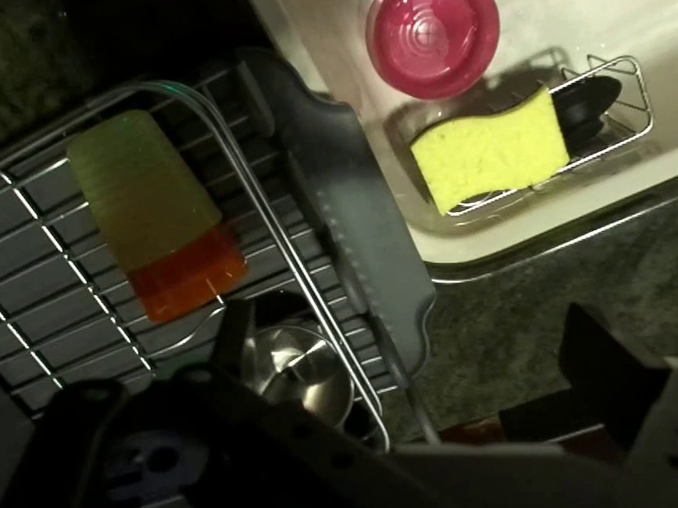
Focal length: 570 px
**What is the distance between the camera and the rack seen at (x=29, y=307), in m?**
0.458 meters

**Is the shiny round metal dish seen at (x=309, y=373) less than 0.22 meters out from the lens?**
no

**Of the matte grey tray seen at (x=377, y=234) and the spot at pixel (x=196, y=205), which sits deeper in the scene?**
the matte grey tray seen at (x=377, y=234)

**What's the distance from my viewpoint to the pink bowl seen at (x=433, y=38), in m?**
0.598 meters

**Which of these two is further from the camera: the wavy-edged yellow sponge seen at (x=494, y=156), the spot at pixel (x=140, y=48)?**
the wavy-edged yellow sponge seen at (x=494, y=156)

